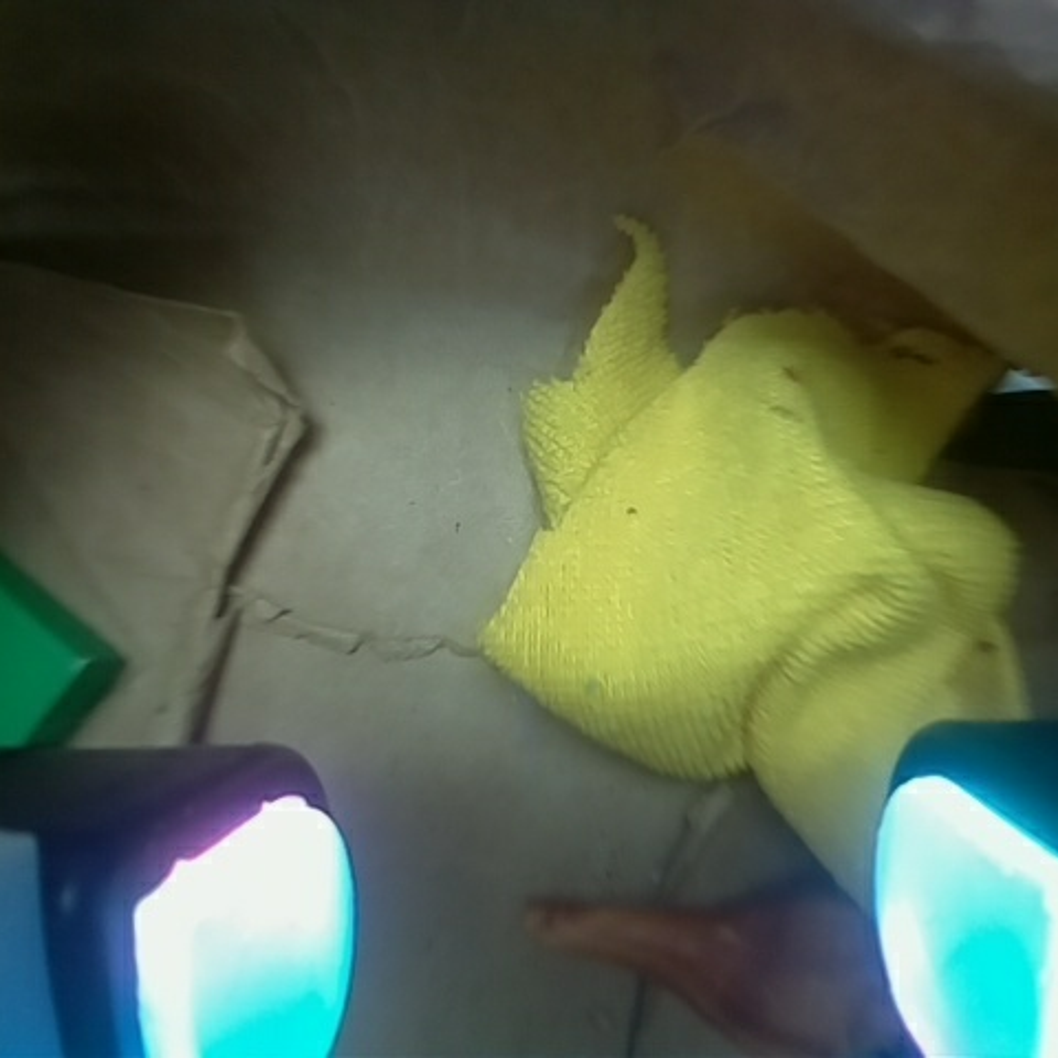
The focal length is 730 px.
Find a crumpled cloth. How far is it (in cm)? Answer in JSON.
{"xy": [761, 574], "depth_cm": 11.6}
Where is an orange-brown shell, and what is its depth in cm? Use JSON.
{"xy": [728, 959], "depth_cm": 13.5}
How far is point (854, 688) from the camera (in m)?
0.132
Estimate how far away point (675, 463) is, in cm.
13.0
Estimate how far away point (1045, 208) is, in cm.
7.8
